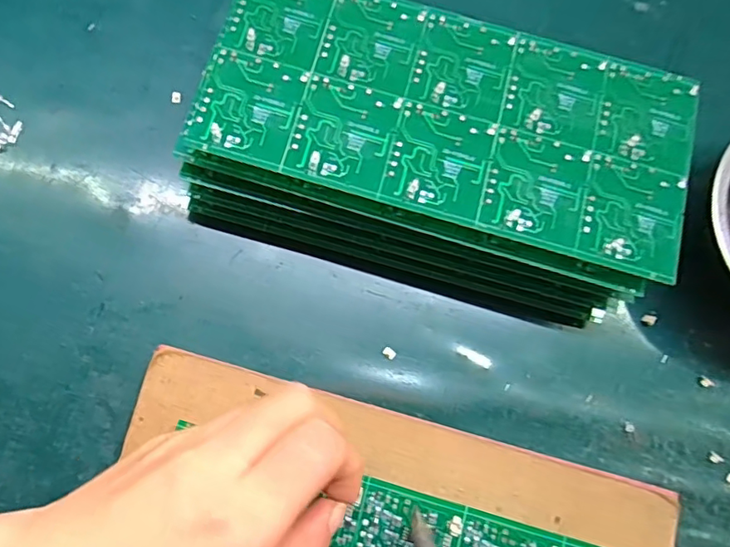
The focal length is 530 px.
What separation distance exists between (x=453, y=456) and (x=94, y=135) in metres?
0.25

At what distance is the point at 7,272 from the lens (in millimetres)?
253

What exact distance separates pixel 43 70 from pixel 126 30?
0.172ft

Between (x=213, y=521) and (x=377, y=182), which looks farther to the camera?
(x=377, y=182)

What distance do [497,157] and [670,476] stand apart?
18.5 centimetres

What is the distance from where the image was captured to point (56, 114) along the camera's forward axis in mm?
280

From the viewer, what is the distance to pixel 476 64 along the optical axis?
27.4 centimetres

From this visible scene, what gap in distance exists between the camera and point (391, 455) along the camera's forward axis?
0.817 feet

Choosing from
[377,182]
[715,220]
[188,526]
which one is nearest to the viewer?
[188,526]

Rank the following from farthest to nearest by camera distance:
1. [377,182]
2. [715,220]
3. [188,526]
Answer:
1. [715,220]
2. [377,182]
3. [188,526]

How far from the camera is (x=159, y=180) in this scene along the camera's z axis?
0.918ft

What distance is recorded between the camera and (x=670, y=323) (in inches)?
12.13

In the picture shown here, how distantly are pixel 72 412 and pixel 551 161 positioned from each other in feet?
0.85

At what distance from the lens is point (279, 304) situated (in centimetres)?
27.4

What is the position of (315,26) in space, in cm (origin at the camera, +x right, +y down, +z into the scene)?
(-2.7, -11.7, 26.3)

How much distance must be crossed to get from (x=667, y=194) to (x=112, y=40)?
0.979ft

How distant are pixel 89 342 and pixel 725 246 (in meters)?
0.31

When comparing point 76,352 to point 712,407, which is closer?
point 76,352

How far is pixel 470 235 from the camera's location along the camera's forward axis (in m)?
0.26

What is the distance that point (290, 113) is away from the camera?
247mm

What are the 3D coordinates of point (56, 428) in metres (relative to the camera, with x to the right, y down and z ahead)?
(-0.155, 0.078, 0.239)

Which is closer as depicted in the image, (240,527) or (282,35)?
(240,527)

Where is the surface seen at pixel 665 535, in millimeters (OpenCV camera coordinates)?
(136, 123, 259)
